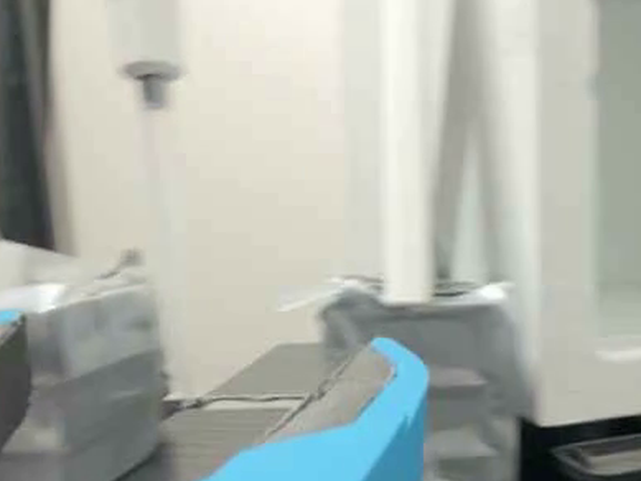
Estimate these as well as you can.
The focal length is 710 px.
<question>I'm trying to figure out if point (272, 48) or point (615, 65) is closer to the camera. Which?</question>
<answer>Point (615, 65)</answer>
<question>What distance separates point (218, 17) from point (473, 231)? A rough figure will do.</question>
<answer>About 91 cm</answer>
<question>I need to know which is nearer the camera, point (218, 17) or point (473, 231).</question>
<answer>Point (473, 231)</answer>
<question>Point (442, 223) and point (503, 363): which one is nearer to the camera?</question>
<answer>Point (503, 363)</answer>
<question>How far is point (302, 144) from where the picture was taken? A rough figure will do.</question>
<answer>About 118 cm</answer>
